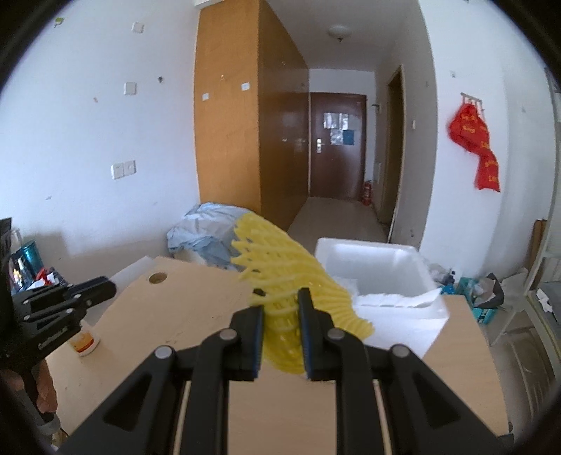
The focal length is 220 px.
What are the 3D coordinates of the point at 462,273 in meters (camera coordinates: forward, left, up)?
(1.292, -1.501, -0.294)

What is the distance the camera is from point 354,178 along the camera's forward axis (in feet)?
11.951

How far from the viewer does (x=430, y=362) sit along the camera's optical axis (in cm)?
26.3

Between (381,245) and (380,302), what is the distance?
0.147 m

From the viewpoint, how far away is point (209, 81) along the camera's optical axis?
4.281 ft

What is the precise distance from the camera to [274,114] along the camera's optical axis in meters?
1.677

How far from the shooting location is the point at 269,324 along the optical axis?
0.328 feet

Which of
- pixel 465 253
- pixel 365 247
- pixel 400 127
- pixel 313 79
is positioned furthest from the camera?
pixel 313 79

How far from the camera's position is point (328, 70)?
2895 mm

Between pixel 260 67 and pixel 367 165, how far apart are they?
281.5 centimetres

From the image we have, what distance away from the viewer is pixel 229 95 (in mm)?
1330

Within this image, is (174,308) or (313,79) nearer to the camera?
(174,308)

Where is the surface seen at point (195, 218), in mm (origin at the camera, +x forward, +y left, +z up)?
(1569, 663, 154)

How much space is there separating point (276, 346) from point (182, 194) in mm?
1694

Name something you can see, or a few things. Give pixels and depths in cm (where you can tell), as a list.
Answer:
- yellow foam net sleeve [281, 273]
- white foam box [378, 258]: 33.3 cm

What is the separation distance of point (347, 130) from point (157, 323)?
12.720ft

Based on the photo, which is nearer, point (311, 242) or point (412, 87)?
point (412, 87)

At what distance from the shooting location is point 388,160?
2.372m
